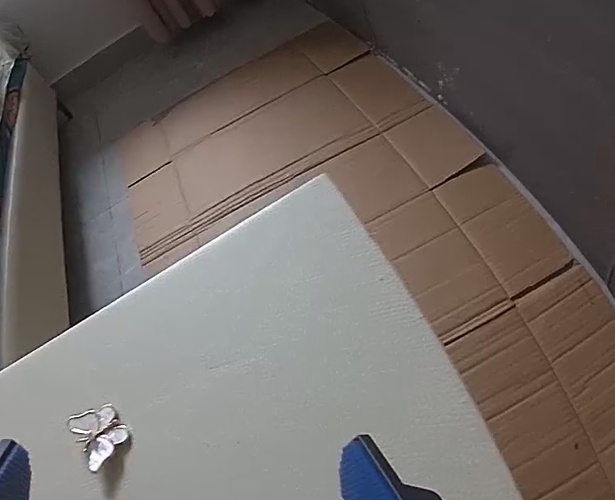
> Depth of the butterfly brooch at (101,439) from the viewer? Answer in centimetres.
23.8 cm
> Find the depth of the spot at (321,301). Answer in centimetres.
25.0 cm
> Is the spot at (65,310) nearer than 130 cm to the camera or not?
Yes
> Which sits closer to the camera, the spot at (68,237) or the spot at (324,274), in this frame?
The spot at (324,274)
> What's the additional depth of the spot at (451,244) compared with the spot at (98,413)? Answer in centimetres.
51.5 cm
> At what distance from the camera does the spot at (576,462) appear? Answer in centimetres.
52.2 cm
